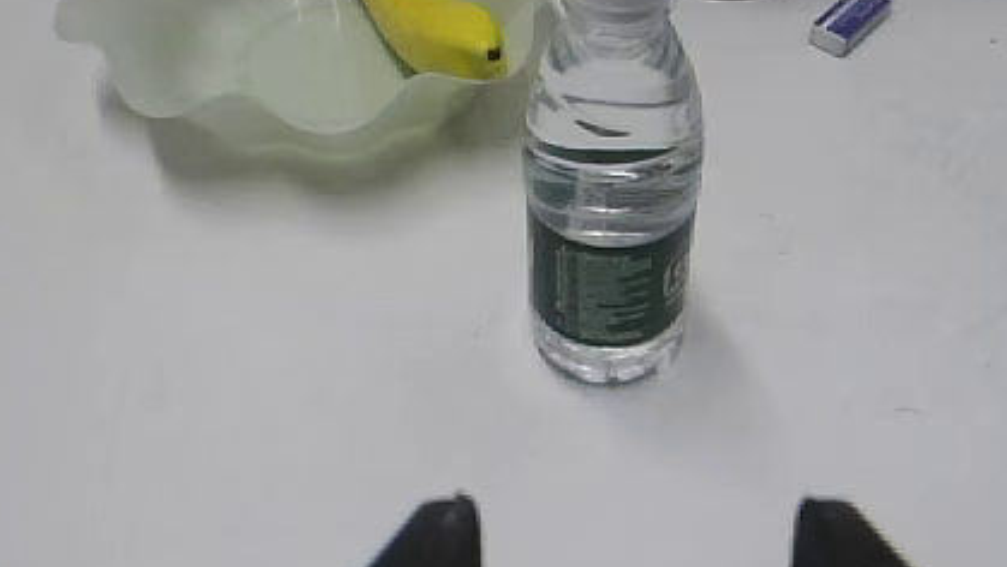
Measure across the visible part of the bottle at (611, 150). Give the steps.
True size ~ 5.6 cm
Endpoints: (522, 150), (702, 150)
Size in the image = 702 - 522 = 180 px
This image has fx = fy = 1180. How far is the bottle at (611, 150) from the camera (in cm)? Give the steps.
Depth = focal length * true size / size in the image = 1180 * 5.6 / 180 = 36.7 cm
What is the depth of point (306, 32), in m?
0.572
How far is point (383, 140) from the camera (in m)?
0.503
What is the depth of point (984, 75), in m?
0.559
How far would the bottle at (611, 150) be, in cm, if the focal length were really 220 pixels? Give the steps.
Depth = focal length * true size / size in the image = 220 * 5.6 / 180 = 6.8 cm
